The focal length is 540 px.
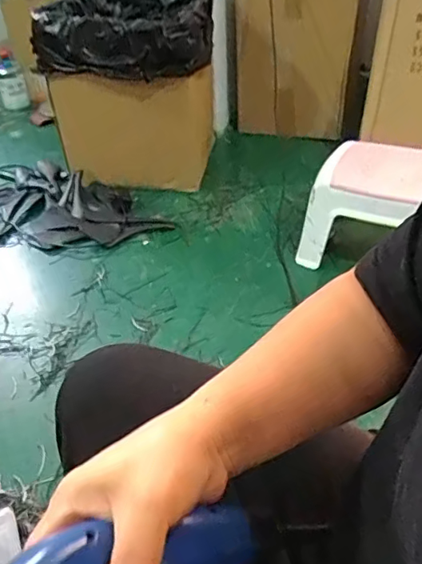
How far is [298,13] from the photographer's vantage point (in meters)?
1.453

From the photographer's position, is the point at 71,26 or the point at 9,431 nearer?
the point at 9,431

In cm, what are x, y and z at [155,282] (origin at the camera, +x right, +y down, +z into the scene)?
(-12.4, 0.1, 119.4)

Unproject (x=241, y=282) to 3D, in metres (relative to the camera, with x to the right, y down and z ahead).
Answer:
(0.066, 0.002, 1.196)

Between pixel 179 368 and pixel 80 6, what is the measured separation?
1.333m

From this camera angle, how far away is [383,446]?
0.333 meters

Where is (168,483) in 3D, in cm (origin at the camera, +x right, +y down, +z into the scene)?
(-2.1, 9.9, 25.7)

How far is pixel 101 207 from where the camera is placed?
4.583ft

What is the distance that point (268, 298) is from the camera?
1.151 meters

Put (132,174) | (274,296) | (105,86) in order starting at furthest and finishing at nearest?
(132,174), (105,86), (274,296)

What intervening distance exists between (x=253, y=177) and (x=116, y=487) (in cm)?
131.7

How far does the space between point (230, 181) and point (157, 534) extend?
4.313ft

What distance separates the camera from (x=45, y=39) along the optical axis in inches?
50.38

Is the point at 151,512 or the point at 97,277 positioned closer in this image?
the point at 151,512

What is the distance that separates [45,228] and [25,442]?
61.3 centimetres

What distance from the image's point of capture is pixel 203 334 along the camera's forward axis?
106.9 centimetres

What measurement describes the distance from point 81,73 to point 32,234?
0.396 meters

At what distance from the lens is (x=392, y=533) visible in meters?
0.310

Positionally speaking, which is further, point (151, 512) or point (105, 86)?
point (105, 86)

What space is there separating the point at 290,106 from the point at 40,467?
1135 mm

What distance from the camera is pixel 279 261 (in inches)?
49.02

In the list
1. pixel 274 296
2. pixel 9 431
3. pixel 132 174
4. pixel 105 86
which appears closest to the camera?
pixel 9 431

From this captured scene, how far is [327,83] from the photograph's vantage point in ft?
5.127
